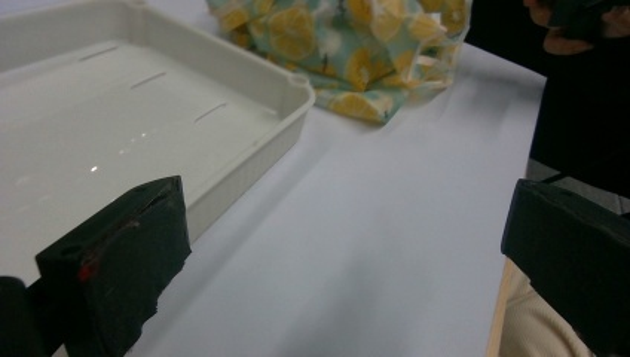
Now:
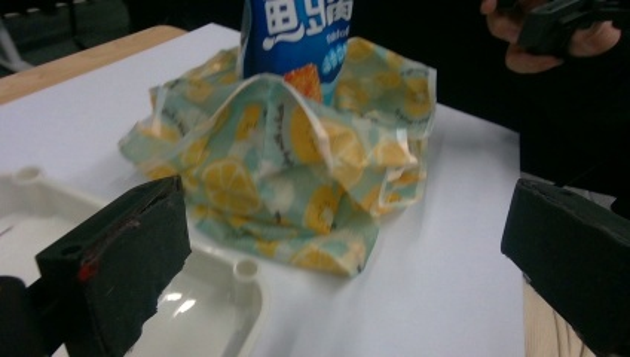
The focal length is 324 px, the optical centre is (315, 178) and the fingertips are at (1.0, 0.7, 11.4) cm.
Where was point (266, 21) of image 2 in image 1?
out of view
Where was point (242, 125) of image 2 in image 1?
out of view
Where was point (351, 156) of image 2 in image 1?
[393, 8]
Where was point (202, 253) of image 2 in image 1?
[262, 65]
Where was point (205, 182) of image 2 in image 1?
[271, 27]
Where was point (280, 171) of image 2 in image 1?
[333, 16]
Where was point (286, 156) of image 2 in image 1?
[340, 3]
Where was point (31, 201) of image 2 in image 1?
[135, 26]
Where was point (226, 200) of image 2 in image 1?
[285, 43]
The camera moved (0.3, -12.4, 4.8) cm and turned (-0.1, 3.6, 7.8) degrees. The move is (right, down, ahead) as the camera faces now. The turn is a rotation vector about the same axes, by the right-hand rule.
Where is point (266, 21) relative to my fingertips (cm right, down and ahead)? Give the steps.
Match in image 1: out of view, so can't triangulate
Estimated depth: about 20.3 cm
Right of the camera = (x - centre x) * depth / focal length = (266 - 315) * 20.3 / 324 = -3.1 cm
Down from the camera = (y - centre y) * depth / focal length = (21 - 178) * 20.3 / 324 = -9.8 cm
Offset = (right, down, depth) - fingertips = (-3.1, -9.8, 20.3) - (1.0, 0.7, 11.4) = (-4.1, -10.5, 8.9) cm
Is that point where the fingertips would close? no
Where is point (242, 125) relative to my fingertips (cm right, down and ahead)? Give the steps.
Match in image 1: out of view, so can't triangulate
Estimated depth: about 20.7 cm
Right of the camera = (x - centre x) * depth / focal length = (242 - 315) * 20.7 / 324 = -4.7 cm
Down from the camera = (y - centre y) * depth / focal length = (125 - 178) * 20.7 / 324 = -3.4 cm
Offset = (right, down, depth) - fingertips = (-4.7, -3.4, 20.7) - (1.0, 0.7, 11.4) = (-5.7, -4.1, 9.3) cm
Is that point where the fingertips would close? no
